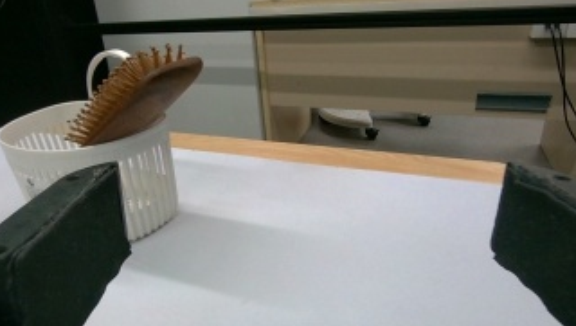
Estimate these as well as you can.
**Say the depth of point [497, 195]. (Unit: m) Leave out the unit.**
0.38

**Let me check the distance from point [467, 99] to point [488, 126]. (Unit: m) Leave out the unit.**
0.82

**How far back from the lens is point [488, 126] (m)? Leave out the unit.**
2.07

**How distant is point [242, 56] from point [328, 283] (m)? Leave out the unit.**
1.38

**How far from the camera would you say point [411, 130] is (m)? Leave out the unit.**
2.08

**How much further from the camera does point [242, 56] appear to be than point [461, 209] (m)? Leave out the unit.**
1.19

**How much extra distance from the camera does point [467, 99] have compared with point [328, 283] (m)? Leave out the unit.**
1.08

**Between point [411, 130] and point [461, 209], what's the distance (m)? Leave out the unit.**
1.80

